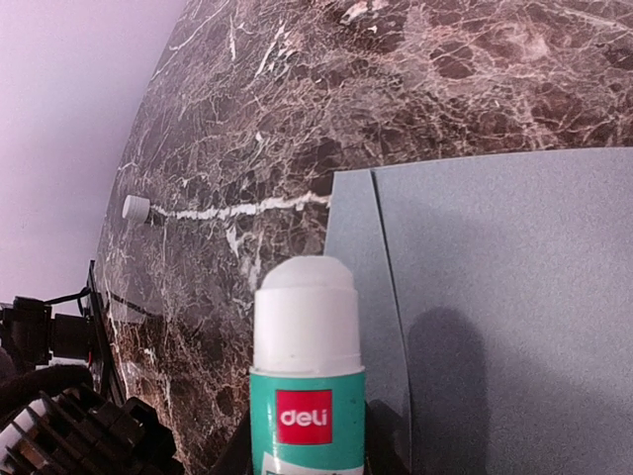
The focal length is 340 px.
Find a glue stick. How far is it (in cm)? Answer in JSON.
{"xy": [307, 371], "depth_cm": 5.4}
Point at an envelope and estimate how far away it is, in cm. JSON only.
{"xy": [491, 262], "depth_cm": 7.8}
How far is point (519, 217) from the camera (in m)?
0.074
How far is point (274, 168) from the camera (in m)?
0.157
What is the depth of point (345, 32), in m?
0.140
